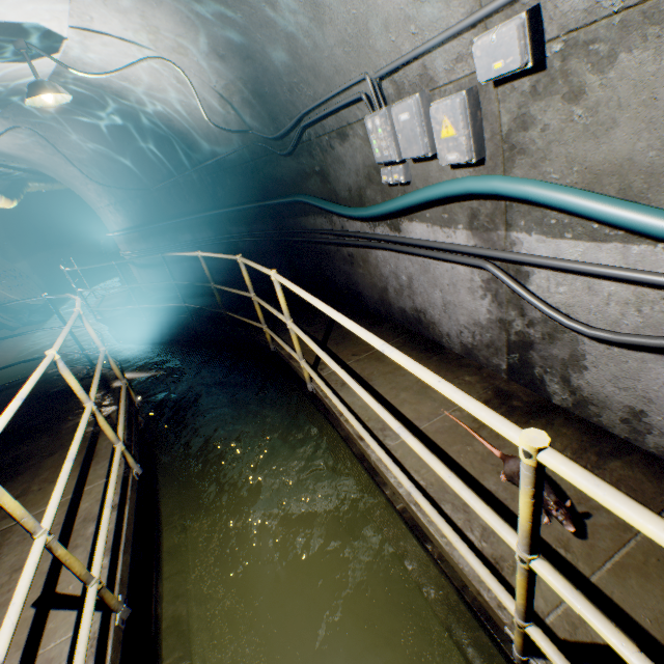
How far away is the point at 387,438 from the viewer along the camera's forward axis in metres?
2.62

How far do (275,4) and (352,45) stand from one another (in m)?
0.74

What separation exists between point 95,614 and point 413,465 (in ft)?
7.00

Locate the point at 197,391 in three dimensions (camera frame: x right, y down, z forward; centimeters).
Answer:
(-236, 105, 583)

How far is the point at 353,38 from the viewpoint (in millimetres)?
2467

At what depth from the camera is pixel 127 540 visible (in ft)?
7.87

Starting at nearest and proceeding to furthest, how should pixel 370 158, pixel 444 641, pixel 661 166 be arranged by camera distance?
pixel 661 166 < pixel 444 641 < pixel 370 158

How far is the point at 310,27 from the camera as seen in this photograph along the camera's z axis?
2.64 meters

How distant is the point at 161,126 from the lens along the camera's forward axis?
543 centimetres

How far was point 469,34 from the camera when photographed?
1.83m

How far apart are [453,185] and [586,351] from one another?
1413 millimetres

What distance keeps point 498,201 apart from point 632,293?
95cm

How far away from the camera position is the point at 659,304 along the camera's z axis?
1.69m

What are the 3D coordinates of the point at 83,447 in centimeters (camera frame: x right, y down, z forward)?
(-259, 120, 346)

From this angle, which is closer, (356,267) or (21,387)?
(356,267)

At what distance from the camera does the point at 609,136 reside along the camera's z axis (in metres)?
1.57

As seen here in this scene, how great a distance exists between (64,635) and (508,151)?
3856 mm

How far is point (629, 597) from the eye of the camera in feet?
4.88

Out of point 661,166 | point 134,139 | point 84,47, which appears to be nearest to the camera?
point 661,166

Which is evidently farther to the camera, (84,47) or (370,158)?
(84,47)

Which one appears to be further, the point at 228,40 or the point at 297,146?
the point at 297,146

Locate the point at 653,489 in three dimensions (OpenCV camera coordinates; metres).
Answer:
(1.79, 0.88, 1.85)

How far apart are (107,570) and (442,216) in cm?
355
